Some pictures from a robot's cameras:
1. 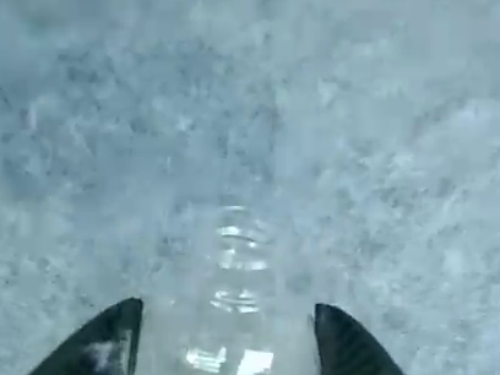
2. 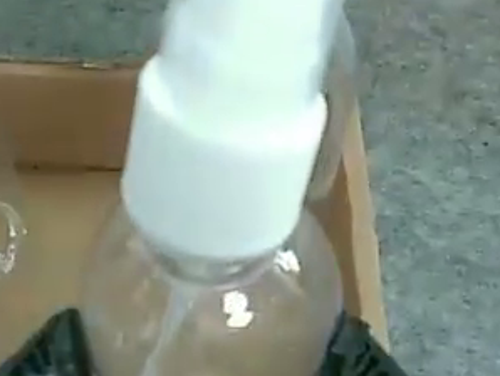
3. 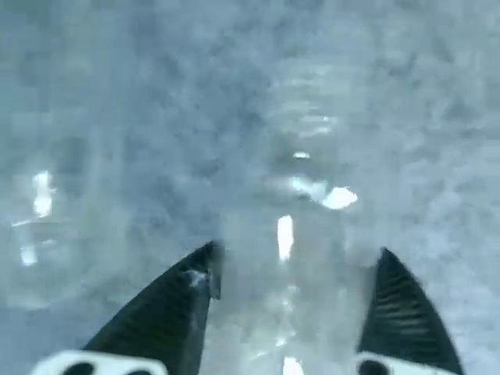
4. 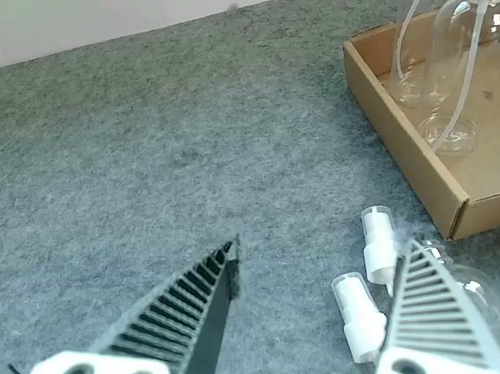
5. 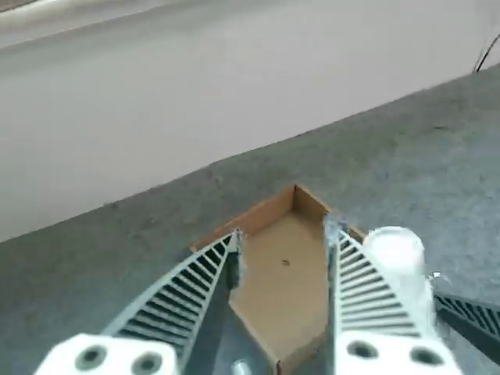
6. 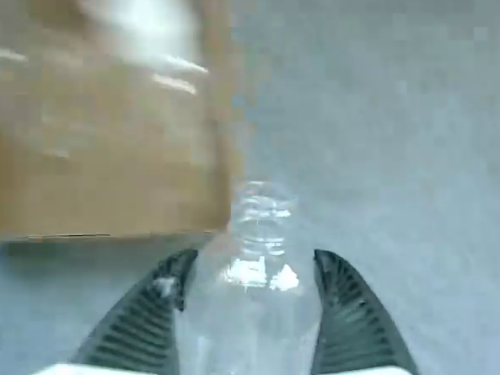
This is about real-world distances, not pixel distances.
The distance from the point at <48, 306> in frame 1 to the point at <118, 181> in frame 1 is 4 centimeters.
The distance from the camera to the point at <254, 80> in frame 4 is 34 centimeters.
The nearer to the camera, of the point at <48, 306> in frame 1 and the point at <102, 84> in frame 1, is the point at <102, 84> in frame 1.
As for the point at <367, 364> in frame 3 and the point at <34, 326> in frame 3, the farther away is the point at <34, 326> in frame 3.
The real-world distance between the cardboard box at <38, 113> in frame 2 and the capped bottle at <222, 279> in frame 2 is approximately 13 centimeters.
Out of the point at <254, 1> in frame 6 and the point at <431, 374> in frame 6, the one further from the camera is the point at <254, 1> in frame 6.
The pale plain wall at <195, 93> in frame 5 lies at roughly 46 centimeters from the camera.
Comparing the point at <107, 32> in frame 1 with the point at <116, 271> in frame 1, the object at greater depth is the point at <116, 271> in frame 1.
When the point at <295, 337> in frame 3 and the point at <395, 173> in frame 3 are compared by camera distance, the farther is the point at <295, 337> in frame 3.
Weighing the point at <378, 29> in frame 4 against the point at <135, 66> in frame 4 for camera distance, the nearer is the point at <378, 29> in frame 4.
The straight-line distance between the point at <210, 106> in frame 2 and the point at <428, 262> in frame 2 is 15 centimeters.
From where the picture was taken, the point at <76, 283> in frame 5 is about 42 centimeters away.
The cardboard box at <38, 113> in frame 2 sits 21 centimeters from the camera.
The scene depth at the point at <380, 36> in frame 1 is 13 centimeters.
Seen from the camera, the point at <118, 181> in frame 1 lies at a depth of 14 centimeters.
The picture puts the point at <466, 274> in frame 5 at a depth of 37 centimeters.
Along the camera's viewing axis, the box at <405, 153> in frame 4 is 23 centimeters out.
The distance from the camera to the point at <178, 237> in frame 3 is 12 centimeters.
